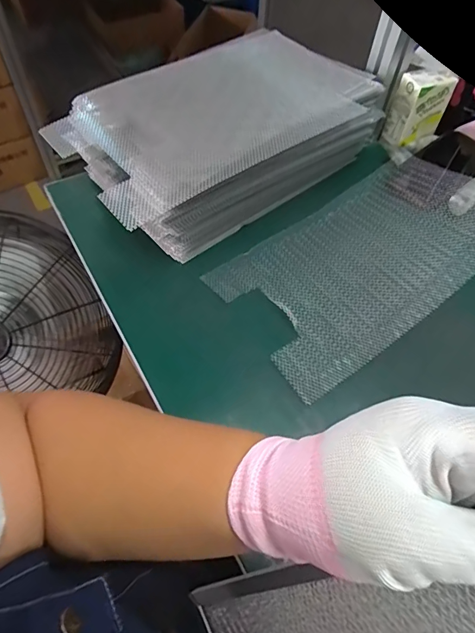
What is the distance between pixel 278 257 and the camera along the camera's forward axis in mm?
510

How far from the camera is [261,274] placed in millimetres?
497

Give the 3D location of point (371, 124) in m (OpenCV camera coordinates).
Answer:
(0.181, -0.259, 0.579)

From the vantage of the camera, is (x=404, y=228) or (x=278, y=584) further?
(x=404, y=228)

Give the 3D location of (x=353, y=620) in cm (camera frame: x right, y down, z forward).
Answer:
(6.4, 16.9, 23.7)

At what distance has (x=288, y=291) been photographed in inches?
19.06

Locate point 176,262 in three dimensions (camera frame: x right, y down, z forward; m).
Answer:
(-0.074, -0.065, 0.517)

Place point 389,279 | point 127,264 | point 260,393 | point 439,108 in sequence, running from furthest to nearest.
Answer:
point 439,108 > point 127,264 > point 389,279 > point 260,393

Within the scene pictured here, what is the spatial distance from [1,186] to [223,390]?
1.591m

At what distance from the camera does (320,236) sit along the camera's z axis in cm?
52.3

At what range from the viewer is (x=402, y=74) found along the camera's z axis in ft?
1.931

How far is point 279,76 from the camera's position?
1.854ft

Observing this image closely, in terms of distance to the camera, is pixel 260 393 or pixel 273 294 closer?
pixel 260 393

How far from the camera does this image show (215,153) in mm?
477

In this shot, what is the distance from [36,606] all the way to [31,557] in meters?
0.046

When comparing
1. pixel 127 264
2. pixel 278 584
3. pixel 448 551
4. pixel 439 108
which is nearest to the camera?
pixel 448 551

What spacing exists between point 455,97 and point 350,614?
2.212ft

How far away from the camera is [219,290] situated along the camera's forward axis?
490mm

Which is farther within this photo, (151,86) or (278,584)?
(151,86)

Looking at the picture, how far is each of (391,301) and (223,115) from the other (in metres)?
0.291

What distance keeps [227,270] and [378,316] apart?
0.179 meters

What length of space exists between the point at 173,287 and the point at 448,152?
52.7 centimetres

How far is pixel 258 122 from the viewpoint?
1.671 ft
